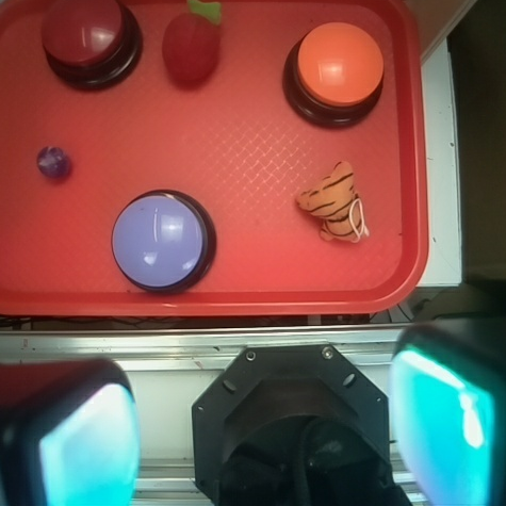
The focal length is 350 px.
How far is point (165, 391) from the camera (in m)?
0.287
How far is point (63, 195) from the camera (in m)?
0.293
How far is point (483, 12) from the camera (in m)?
0.288
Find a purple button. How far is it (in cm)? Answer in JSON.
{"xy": [159, 240], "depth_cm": 26.2}
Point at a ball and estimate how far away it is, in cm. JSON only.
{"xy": [53, 161], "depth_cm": 27.4}
